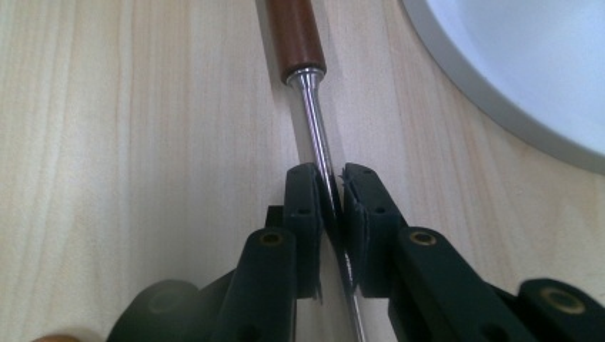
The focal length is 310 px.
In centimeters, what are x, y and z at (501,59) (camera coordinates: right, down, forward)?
(7.5, -4.2, 11.6)

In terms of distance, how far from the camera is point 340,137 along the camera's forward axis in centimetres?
11.7

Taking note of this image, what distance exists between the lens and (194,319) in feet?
0.178

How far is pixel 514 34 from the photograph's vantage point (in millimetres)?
119

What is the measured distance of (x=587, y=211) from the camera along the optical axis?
11.6cm

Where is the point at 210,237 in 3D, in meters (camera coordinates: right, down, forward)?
(-0.032, 0.023, 0.108)

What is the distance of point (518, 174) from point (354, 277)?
8.2cm

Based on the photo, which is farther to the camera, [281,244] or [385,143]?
[385,143]

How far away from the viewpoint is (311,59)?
9.3 cm

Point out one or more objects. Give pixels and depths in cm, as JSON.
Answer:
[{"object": "thin metal shaft", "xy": [316, 134], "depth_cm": 9.4}]

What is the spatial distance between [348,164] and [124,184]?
79 millimetres

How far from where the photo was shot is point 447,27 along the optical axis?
0.117m

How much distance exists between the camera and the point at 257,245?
0.066 meters

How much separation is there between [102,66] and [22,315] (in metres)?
0.090

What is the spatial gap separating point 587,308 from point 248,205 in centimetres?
8.9

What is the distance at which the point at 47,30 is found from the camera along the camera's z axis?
120 millimetres

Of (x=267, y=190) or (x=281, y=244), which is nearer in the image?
(x=281, y=244)

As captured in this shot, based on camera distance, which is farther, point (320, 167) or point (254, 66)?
point (254, 66)
